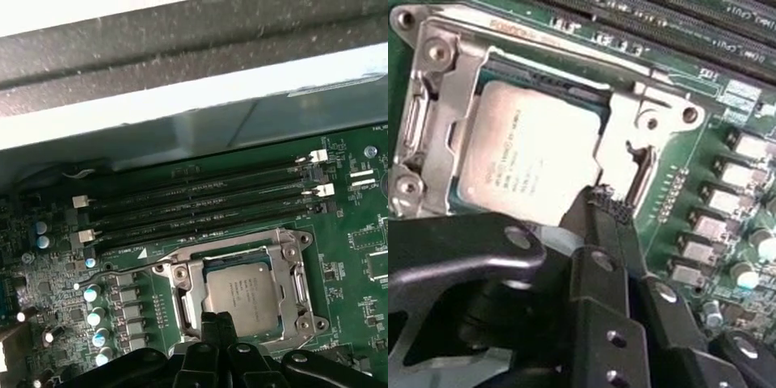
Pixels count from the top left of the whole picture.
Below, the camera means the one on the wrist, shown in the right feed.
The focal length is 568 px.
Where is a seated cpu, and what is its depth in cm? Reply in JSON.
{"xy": [528, 159], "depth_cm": 18.5}
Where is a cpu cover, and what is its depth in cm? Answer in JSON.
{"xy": [666, 119], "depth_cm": 18.2}
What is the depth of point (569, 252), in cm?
12.7
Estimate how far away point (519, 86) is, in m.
0.18
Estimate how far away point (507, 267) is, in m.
0.10
